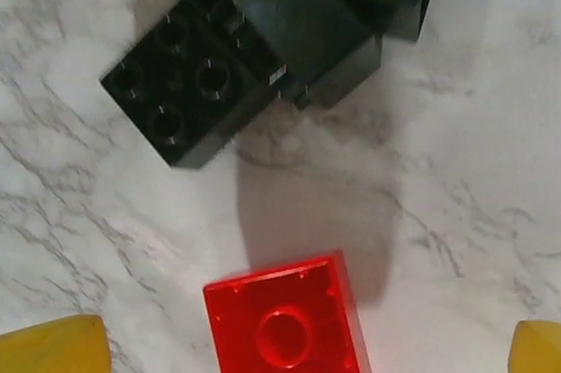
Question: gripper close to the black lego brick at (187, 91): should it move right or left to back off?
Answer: right

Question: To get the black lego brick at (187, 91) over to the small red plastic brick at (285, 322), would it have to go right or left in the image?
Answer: right

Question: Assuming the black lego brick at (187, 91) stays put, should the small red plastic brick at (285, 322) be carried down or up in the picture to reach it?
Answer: up

